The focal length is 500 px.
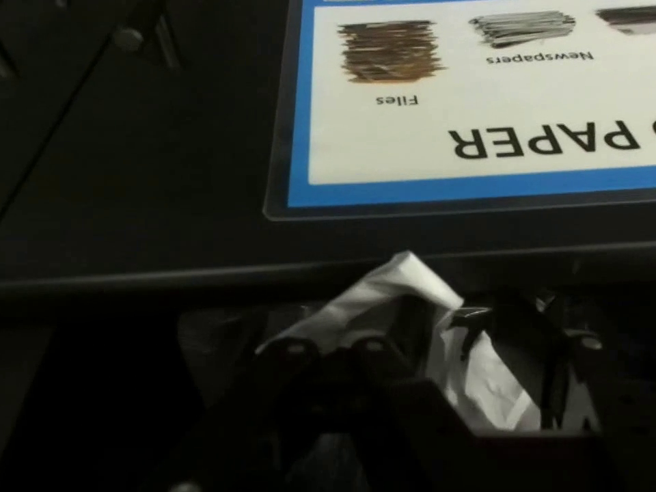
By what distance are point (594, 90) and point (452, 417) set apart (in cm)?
17.0

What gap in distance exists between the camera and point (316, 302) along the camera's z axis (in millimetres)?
167

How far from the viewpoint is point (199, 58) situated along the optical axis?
0.241 meters

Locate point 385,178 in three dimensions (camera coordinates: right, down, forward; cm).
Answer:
(2.0, -2.4, 17.5)

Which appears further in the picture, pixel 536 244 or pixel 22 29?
pixel 22 29

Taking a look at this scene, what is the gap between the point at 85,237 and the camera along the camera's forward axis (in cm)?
16.9

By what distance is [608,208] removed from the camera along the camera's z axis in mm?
157

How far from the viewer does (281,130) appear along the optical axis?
0.650 feet

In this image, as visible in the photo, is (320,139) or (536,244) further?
(320,139)

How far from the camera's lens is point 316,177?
17.8 centimetres

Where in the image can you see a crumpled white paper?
[493,385]

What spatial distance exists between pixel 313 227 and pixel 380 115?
65 mm

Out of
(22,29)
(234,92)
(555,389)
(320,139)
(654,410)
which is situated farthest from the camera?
(22,29)

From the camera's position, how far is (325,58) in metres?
0.233

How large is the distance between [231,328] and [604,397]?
16.2 cm

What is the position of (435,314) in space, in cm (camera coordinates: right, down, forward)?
(3.4, 2.2, 15.5)

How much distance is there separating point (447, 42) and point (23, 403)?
0.220 meters

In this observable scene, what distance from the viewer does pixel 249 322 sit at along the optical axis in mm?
228
